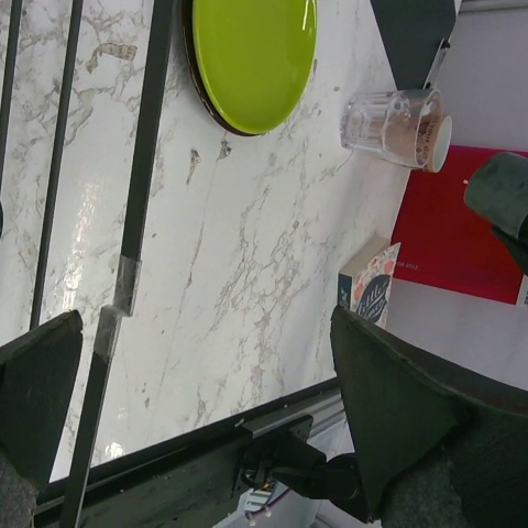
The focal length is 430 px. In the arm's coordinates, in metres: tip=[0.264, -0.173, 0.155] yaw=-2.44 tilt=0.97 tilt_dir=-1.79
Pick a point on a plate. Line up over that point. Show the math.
Plate: pixel (253, 44)
Spot straight below the gripper: (7, 240)
Error right in the picture: about 0.203 m
Error up in the picture: about 0.115 m
Picture right, in the arm's axes = (cos(yaw), sin(yaw)) = (cos(-2.44), sin(-2.44)) = (-0.764, -0.645)
Picture up, in the arm's axes = (-sin(yaw), cos(yaw)) = (0.645, -0.764)
Move = error right * picture right + error up * picture up = 0.203 * (-0.764, -0.645) + 0.115 * (0.645, -0.764) = (-0.081, -0.219) m
Target = tip + move = (0.264, -0.173) + (-0.081, -0.219) = (0.183, -0.392) m
Length of the move = sqrt((-0.081)^2 + (-0.219)^2) = 0.233 m
Lined up before the move (within 0.02 m)? 0.233 >= 0.02, so no
